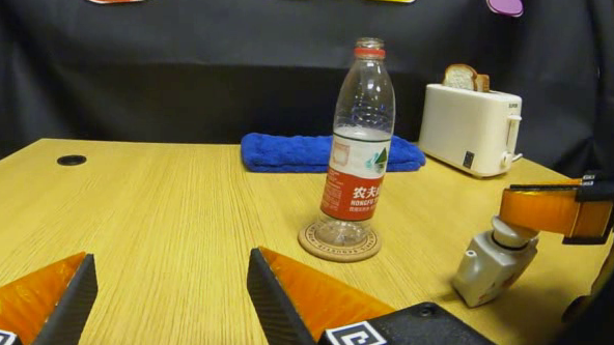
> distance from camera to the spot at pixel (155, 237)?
289 millimetres
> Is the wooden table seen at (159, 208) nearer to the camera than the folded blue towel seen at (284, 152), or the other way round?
the wooden table
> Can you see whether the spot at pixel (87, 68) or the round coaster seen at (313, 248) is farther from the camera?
the spot at pixel (87, 68)
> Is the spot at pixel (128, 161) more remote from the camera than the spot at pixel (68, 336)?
yes
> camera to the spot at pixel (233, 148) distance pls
626 millimetres
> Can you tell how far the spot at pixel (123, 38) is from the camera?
509 millimetres
